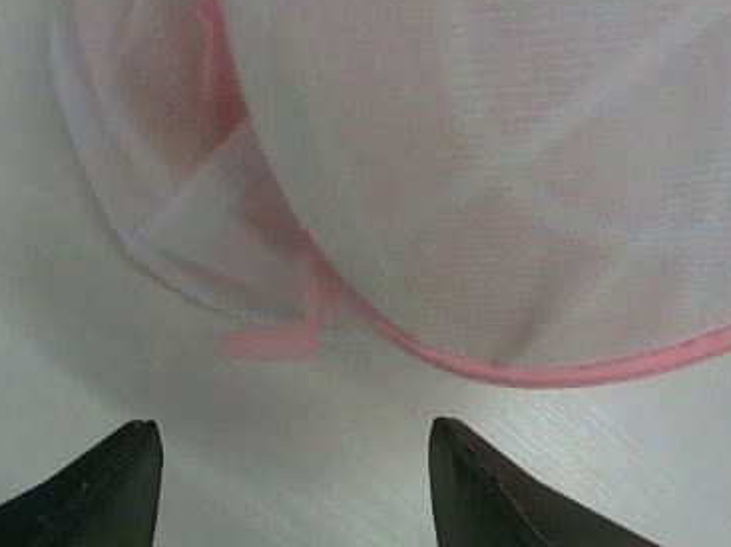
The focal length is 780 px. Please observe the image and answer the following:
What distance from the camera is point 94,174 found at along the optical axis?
0.759ft

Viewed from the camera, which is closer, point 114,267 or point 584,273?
point 584,273

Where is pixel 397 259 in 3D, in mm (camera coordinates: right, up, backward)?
(5, 2, -144)

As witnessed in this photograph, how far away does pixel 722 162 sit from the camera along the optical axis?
140 mm

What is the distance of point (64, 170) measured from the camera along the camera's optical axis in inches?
9.05

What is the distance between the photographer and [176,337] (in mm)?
224

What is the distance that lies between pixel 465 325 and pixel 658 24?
2.33 inches

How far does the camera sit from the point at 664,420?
25.6cm

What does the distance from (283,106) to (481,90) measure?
32 mm

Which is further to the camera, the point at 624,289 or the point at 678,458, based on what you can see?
the point at 678,458

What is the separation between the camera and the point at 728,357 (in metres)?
0.269

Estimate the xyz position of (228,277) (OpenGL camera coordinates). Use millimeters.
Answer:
(-40, -1, -223)

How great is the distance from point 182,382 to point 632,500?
0.144 metres

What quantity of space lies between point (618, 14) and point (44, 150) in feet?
0.555

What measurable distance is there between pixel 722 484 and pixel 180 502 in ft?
0.563

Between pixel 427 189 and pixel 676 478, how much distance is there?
0.539 feet

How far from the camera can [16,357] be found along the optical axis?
0.692 feet

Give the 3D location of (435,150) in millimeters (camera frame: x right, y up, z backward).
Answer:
(11, 20, -135)

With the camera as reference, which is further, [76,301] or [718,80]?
[76,301]

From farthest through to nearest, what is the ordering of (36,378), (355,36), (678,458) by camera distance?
1. (678,458)
2. (36,378)
3. (355,36)

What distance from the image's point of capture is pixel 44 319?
0.216 meters

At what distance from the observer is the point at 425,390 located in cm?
23.9

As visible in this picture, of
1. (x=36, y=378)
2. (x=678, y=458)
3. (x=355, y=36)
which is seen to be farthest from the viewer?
(x=678, y=458)
